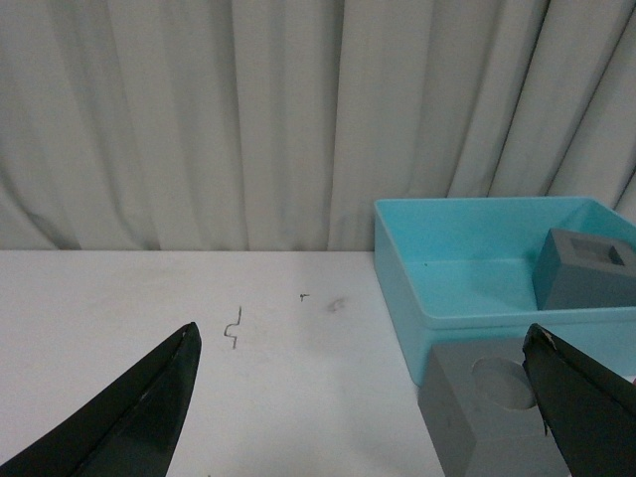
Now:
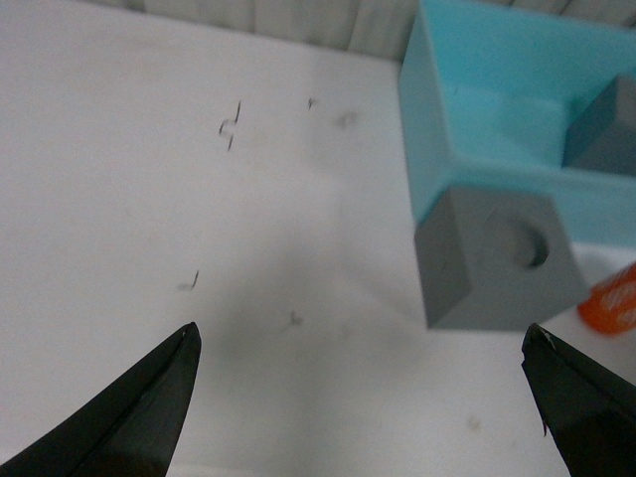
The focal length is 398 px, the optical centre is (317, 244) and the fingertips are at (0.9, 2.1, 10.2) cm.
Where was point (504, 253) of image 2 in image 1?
[499, 399]
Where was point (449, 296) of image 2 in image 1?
[461, 454]
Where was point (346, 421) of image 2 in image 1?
out of view
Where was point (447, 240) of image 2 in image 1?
[444, 397]
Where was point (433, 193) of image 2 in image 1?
[422, 355]
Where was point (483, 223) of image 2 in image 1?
[471, 373]
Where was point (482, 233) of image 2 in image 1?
[473, 383]
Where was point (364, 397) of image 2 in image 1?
out of view
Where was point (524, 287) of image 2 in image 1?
[528, 430]
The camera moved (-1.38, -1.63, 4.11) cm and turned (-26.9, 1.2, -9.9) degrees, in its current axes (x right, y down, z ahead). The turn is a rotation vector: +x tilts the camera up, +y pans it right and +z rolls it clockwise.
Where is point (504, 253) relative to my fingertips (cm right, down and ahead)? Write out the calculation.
Match in image 1: (499, 399)
Lens distortion: small
With the camera's turn undone = (499, 399) rotated by (26.9, -1.2, 9.9) degrees = (464, 231)
Disparity in x = 464 - 504 = -40 px
Pixels from centre = 464 - 317 = 147 px
Depth = (focal length × move right - pixels from centre × move ahead) / disparity = (398 × (-1.38) - 147 × 4.11) / (-40) = (-549.24 - 604.17) / (-40) = -1153.41 / (-40) = 28.8 cm
Right of the camera = (x - centre x) × depth / focal length = (504 - 317) × 28.8 / 398 = 13.5 cm
Down from the camera = (y - centre y) × depth / focal length = (253 - 244) × 28.8 / 398 = 0.7 cm
From the fingertips = (right, down, depth) - fingertips = (13.5, 0.7, 28.8) - (0.9, 2.1, 10.2) = (12.6, -1.4, 18.6) cm
Would closing now pinch that exact spot? no
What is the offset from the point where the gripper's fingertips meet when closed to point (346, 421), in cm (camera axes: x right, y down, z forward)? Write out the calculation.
Match in image 1: out of view, so can't triangulate
Depth by eye ≈ 28.8 cm
Right of the camera = (x - centre x) × depth / focal length = (346 - 317) × 28.8 / 398 = 2.1 cm
Down from the camera = (y - centre y) × depth / focal length = (421 - 244) × 28.8 / 398 = 12.8 cm
From the fingertips = (right, down, depth) - fingertips = (2.1, 12.8, 28.8) - (0.9, 2.1, 10.2) = (1.2, 10.7, 18.6) cm
Would closing now pinch that exact spot? no
